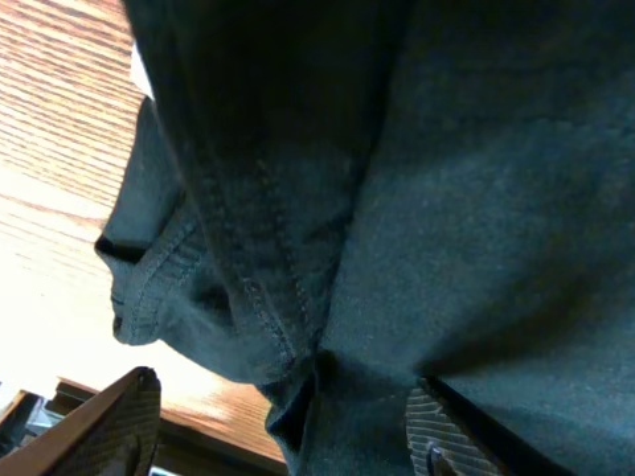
Subtracting the depth of point (x=607, y=132) from that of point (x=49, y=251) gives 86 mm.
The distance between the lens and point (x=74, y=128) is 112 mm.
By my estimate, point (x=353, y=132) is 81 mm from the camera.
Relative to the camera, point (x=109, y=433) sits at a depth of 69 mm.
Seen from the camera, point (x=78, y=369) lies at a depth of 252 mm.
By my estimate, point (x=367, y=127) is 81 mm from the camera.
